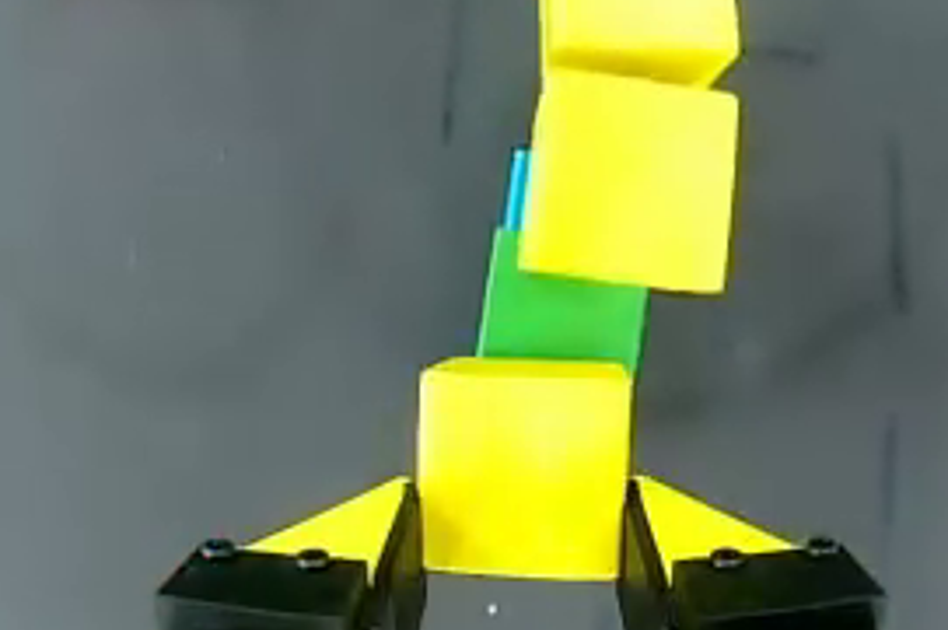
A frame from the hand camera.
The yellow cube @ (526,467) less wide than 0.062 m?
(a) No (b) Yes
(b)
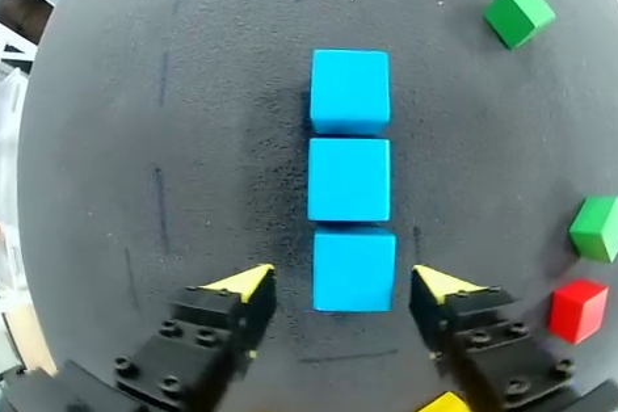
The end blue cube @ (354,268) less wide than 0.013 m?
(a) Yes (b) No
(b)
